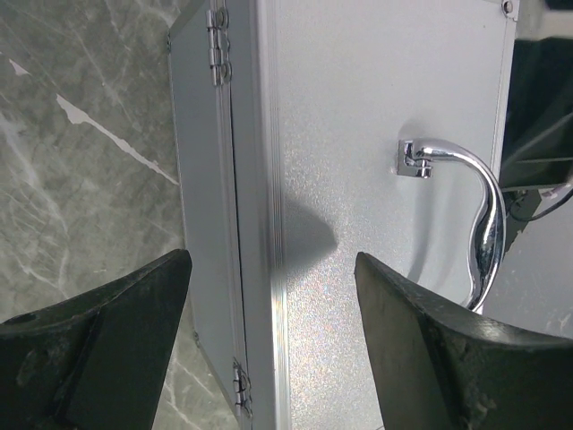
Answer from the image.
* **more distant: the spot at pixel (30, 305) or the spot at pixel (365, 262):** the spot at pixel (30, 305)
* **camera-to-spot at pixel (95, 207) distance:** 9.9 inches
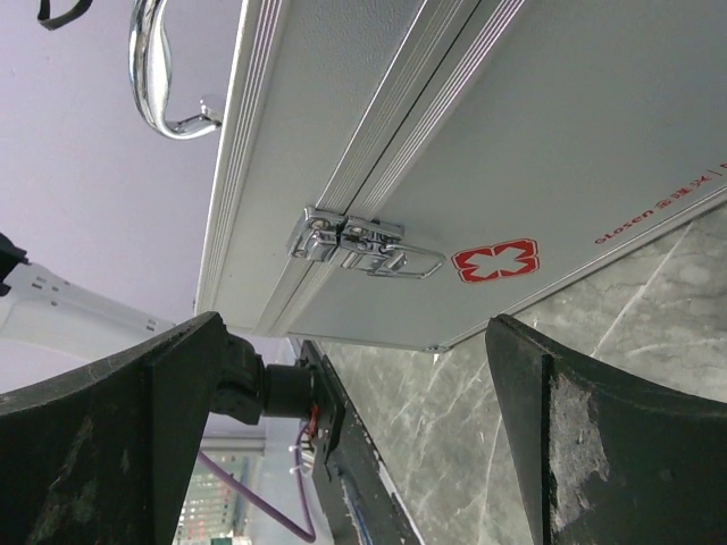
* **more distant: the spot at pixel (120, 105) or the spot at pixel (484, 92):** the spot at pixel (120, 105)
* **camera-to-spot at pixel (486, 169) distance:** 5.2 inches
